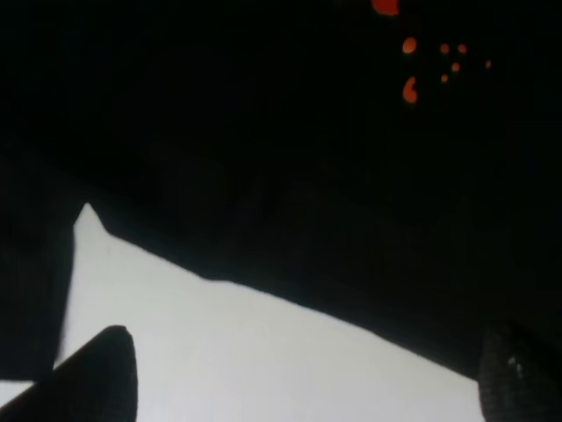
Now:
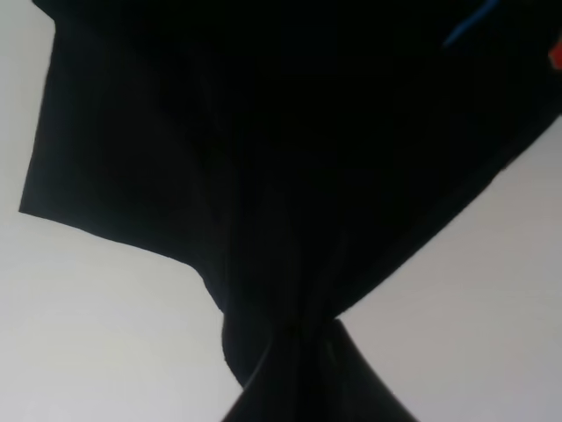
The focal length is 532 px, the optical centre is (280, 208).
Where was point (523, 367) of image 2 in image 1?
out of view
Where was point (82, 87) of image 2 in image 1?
out of view
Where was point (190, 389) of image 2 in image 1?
out of view
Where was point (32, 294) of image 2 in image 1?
out of view
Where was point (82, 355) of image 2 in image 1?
out of view
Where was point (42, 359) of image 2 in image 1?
out of view
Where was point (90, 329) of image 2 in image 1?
out of view
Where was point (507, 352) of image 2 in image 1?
out of view
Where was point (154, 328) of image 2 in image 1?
out of view
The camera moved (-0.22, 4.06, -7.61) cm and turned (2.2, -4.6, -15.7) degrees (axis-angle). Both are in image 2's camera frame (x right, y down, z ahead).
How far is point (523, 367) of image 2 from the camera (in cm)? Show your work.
Same point in image 1: out of view, so can't triangulate
Depth by eye ≈ 29.0 cm
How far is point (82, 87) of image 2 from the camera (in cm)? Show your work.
Same point in image 1: out of view, so can't triangulate
Depth by eye ≈ 28.5 cm
